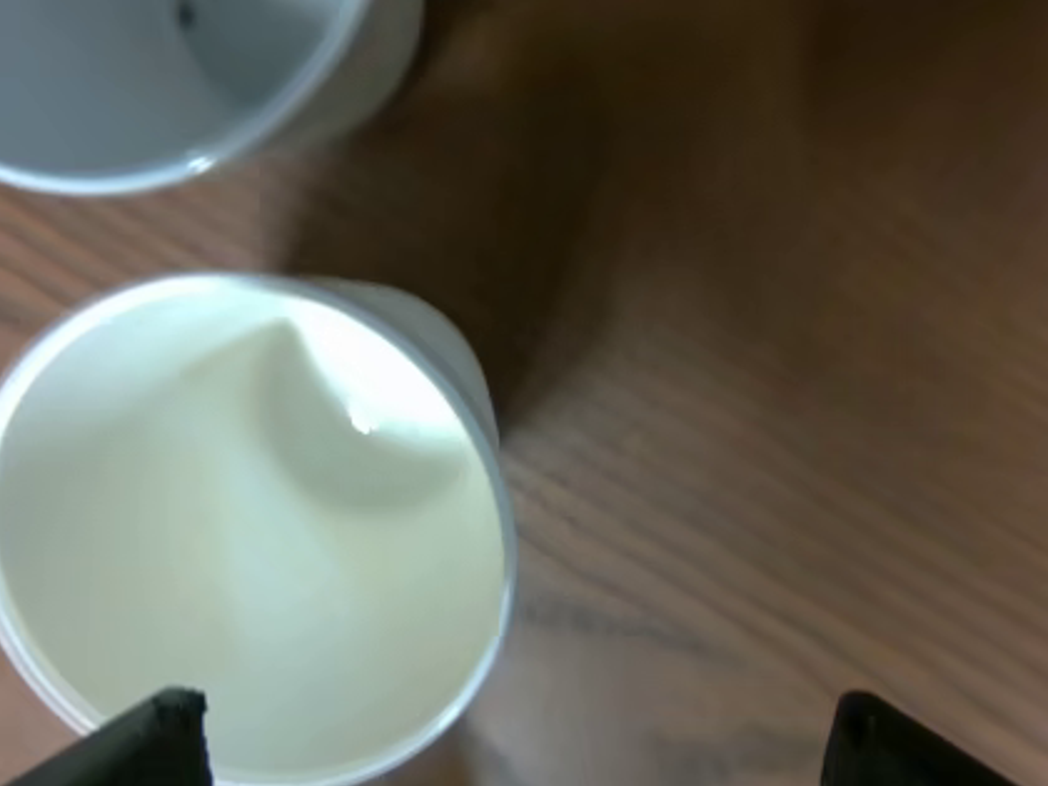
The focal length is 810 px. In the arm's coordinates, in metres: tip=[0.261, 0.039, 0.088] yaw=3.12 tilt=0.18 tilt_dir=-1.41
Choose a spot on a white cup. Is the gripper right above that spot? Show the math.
White cup: pixel (268, 68)
Spot straight below the gripper: (514, 480)
Gap right in the image ≈ -0.053 m
Gap up in the image ≈ 0.089 m
Image right, in the arm's axes = (cos(yaw), sin(yaw)) = (cos(3.12), sin(3.12)) = (-1.000, 0.022)
Image up, in the arm's axes = (-sin(yaw), cos(yaw)) = (-0.022, -1.000)
Move = gap right * image right + gap up * image up = -0.053 * (-1.000, 0.022) + 0.089 * (-0.022, -1.000) = (0.051, -0.090) m
Goal = tip + move = (0.261, 0.039) + (0.051, -0.090) = (0.312, -0.051) m
Distance to move = sqrt(0.051^2 + (-0.090)^2) = 0.103 m
Lined up (within 0.02 m)? 0.103 >= 0.02, so no
